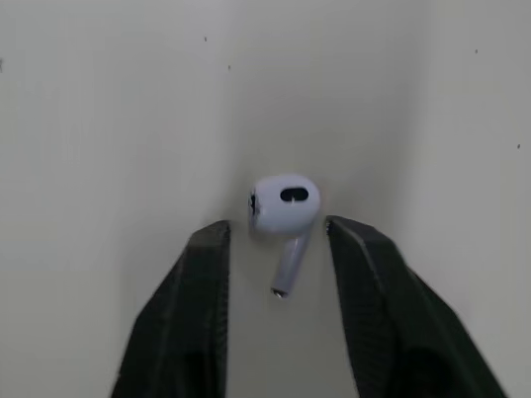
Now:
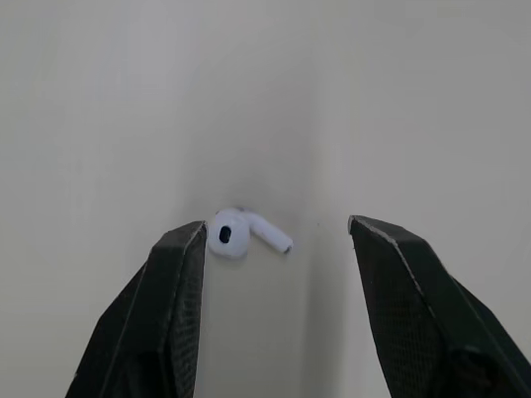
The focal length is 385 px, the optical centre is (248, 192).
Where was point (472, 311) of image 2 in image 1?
on the gripper
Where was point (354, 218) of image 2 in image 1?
moved
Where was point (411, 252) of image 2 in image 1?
on the gripper
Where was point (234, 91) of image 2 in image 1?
out of view
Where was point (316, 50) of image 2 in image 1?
out of view
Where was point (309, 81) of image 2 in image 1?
out of view
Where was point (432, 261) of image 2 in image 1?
on the gripper
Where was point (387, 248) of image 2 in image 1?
on the gripper
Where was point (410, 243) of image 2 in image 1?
on the gripper
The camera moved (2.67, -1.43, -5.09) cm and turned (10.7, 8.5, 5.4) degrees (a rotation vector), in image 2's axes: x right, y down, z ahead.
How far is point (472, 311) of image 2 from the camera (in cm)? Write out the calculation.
Match in image 1: it moves with the camera, so can't triangulate
Depth by eye ≈ 6.2 cm
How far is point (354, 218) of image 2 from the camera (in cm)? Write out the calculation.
Match in image 1: it moved, so can't triangulate
Depth by eye ≈ 11.6 cm
